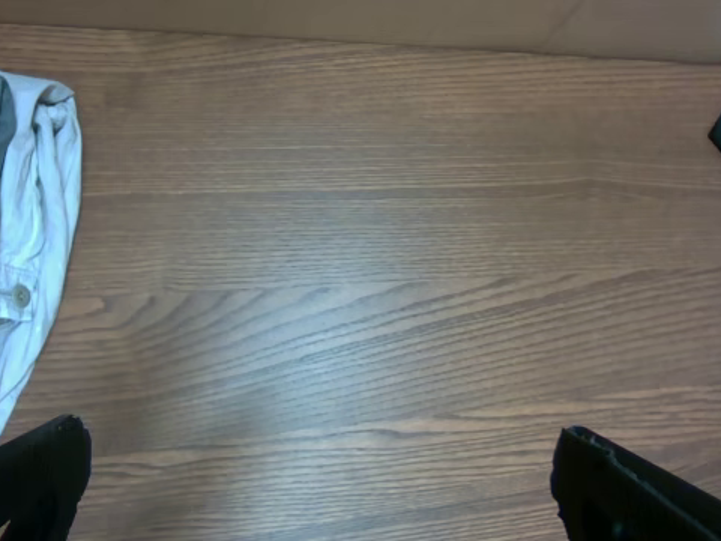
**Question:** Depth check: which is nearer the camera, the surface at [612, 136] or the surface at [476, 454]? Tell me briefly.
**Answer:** The surface at [476, 454], it seems.

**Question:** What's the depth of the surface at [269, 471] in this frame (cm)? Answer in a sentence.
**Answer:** The depth is 38.4 centimeters.

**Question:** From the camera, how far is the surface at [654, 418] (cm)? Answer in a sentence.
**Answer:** I'd say 49.1 centimeters.

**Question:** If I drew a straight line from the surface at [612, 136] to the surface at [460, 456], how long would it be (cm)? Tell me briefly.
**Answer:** Roughly 39.0 centimeters.

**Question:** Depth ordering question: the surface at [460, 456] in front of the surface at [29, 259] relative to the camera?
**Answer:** No

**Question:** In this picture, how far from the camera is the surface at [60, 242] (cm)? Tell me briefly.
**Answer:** About 35.7 centimeters.

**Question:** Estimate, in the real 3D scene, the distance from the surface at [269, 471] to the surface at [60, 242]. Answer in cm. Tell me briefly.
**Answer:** ~24.2 centimeters

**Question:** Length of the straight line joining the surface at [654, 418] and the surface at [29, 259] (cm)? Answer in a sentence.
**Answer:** That's roughly 57.0 centimeters.

